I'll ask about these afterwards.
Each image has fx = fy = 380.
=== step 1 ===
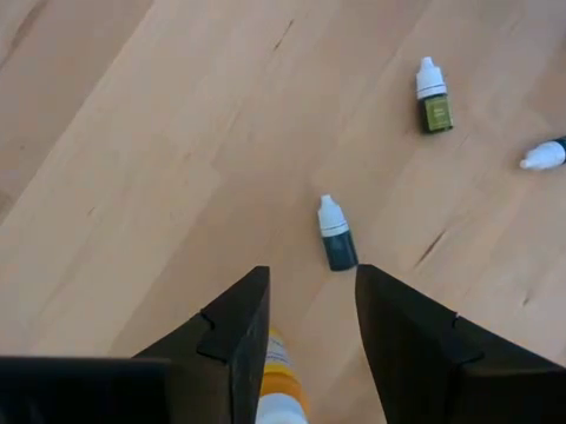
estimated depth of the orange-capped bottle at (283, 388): 18 cm
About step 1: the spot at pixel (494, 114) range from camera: 29 cm
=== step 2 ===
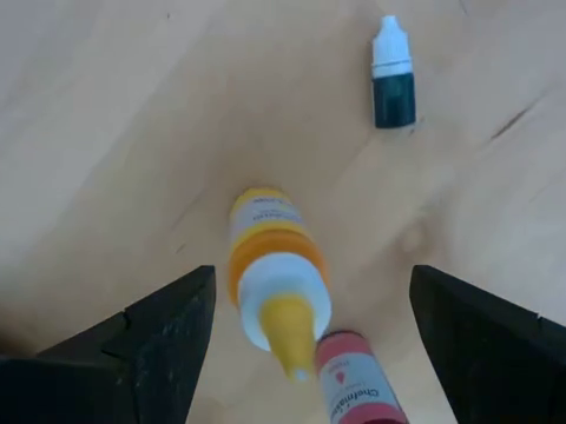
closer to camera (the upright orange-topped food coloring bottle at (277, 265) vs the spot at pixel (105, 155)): The upright orange-topped food coloring bottle at (277, 265)
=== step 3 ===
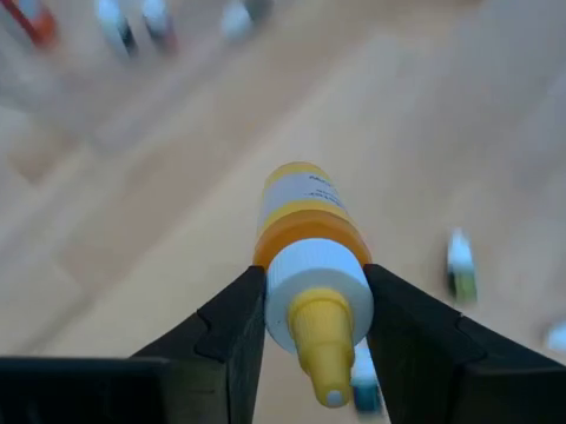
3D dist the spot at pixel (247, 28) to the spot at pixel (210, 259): 20 cm
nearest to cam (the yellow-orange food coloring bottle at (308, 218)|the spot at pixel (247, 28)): The yellow-orange food coloring bottle at (308, 218)
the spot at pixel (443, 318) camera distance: 7 cm
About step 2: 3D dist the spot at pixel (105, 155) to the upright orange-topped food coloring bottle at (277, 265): 11 cm
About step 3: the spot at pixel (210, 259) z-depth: 28 cm
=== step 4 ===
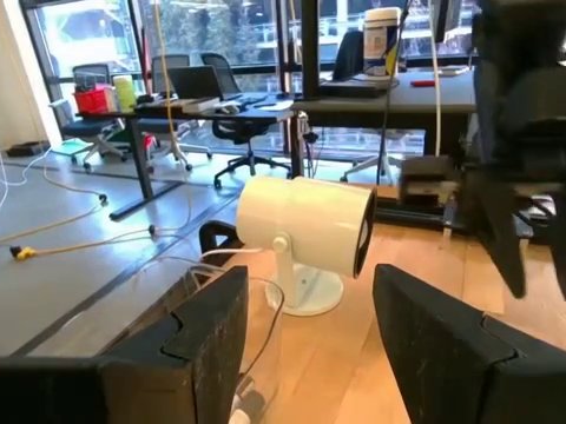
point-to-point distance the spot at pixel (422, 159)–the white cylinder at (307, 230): 16 cm
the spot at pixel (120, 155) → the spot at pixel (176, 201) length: 126 cm
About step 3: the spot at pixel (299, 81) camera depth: 33 cm
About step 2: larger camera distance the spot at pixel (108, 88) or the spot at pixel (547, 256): The spot at pixel (547, 256)
